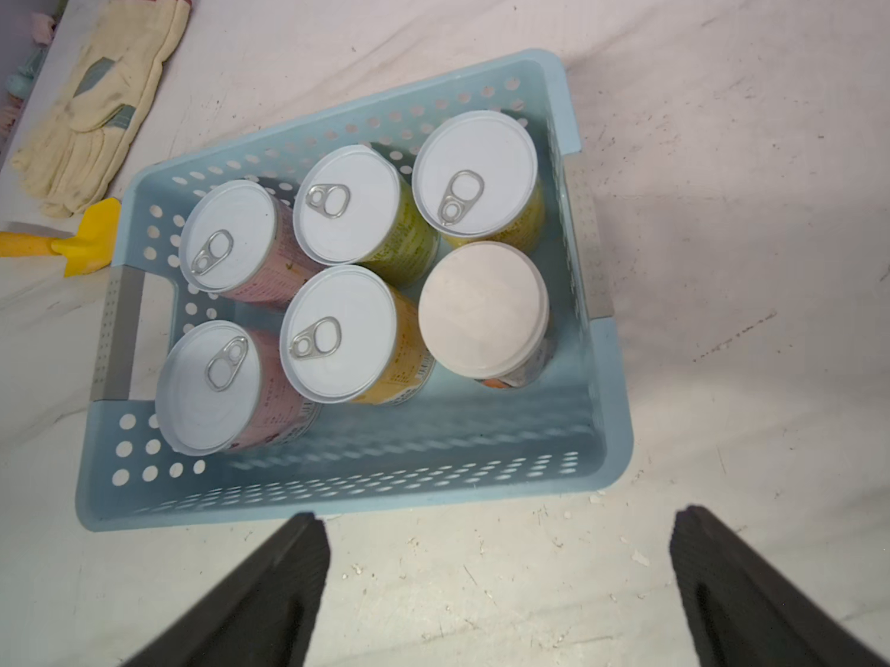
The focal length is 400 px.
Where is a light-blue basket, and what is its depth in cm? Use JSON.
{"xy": [473, 441], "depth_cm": 25.8}
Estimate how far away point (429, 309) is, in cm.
20.5
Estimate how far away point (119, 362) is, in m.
0.241
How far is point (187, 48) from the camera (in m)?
0.424
